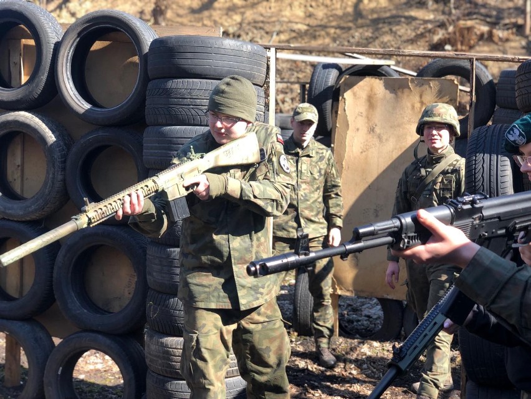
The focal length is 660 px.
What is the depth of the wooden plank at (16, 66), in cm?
543.4
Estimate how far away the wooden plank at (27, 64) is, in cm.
546.9
